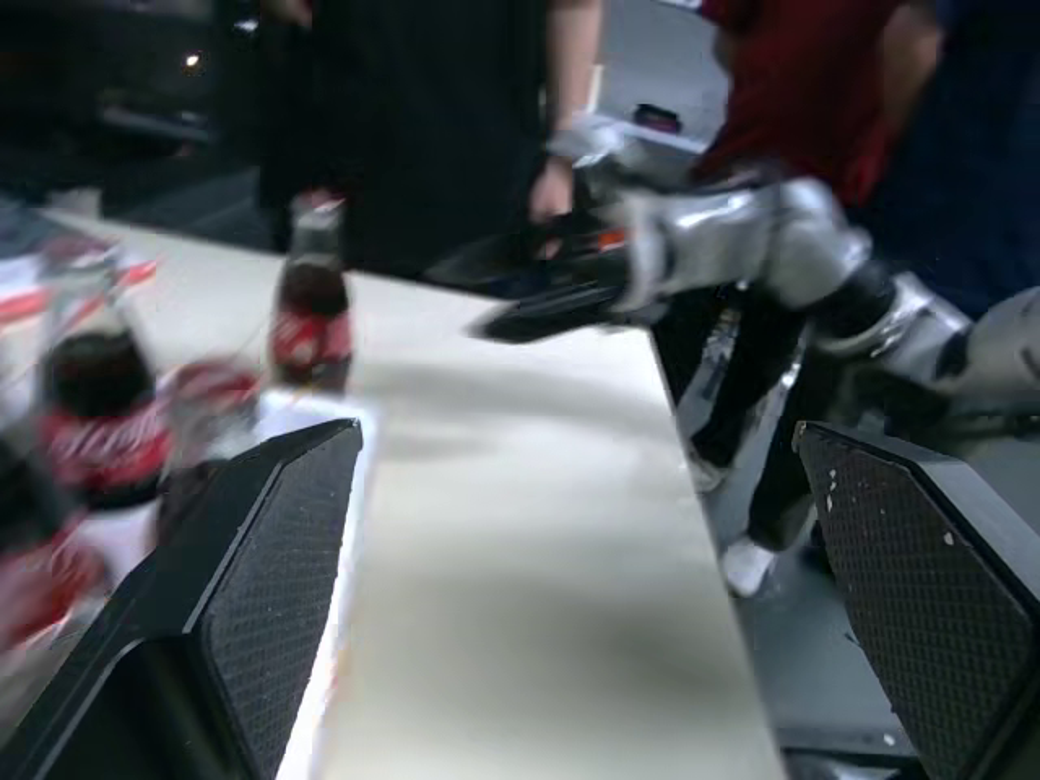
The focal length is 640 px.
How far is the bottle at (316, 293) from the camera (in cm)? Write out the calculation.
Real size: about 4.4 cm
Edges: (278, 293), (346, 293)
Size in pixels = 346 - 278 = 68 px
Depth = focal length * real size / size in pixels = 640 * 4.4 / 68 = 41.4 cm
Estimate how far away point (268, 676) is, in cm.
6.8
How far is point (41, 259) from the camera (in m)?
0.26
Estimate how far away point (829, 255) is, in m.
0.40
